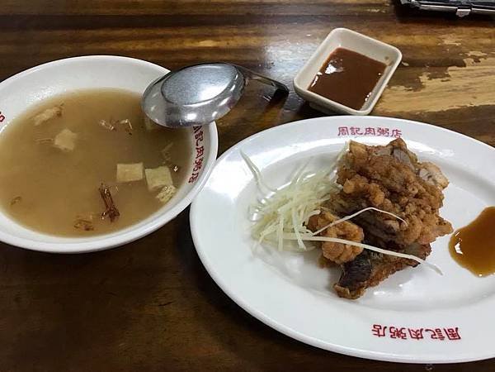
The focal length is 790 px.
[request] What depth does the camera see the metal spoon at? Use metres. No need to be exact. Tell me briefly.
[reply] It's roughly 0.50 meters from the lens.
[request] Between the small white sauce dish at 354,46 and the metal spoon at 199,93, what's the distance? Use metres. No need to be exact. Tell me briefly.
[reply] Around 0.16 meters, point to point.
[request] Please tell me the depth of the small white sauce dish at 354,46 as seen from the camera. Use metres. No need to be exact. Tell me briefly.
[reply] Looks like 0.61 meters.
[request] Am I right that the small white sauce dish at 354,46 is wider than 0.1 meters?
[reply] no
